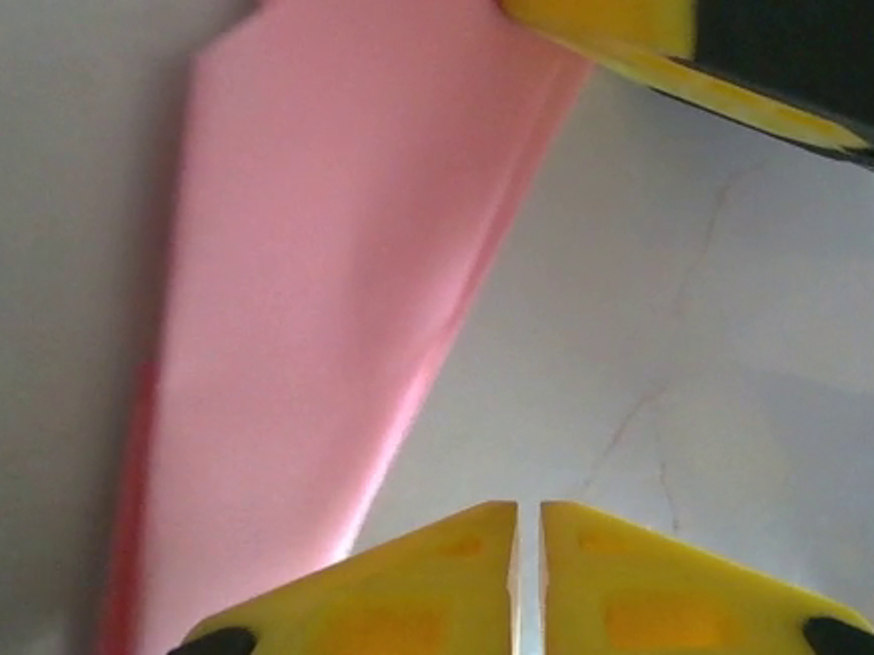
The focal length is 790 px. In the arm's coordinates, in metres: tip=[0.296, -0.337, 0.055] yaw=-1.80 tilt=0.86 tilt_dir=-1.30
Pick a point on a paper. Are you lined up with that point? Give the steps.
Paper: pixel (334, 270)
Going straight down, the gripper lands at: (354, 468)
Error right in the image: about -0.003 m
Error up in the image: about 0.030 m
Image right, in the arm's axes = (cos(yaw), sin(yaw)) = (cos(-1.80), sin(-1.80)) = (-0.227, -0.974)
Image up, in the arm's axes = (-sin(yaw), cos(yaw)) = (0.974, -0.227)
Move = error right * image right + error up * image up = -0.003 * (-0.227, -0.974) + 0.030 * (0.974, -0.227) = (0.030, -0.004) m
Goal = tip + move = (0.296, -0.337) + (0.030, -0.004) = (0.326, -0.341) m
Distance to move = sqrt(0.030^2 + (-0.004)^2) = 0.030 m
Lined up (within 0.02 m)? 0.030 >= 0.02, so no
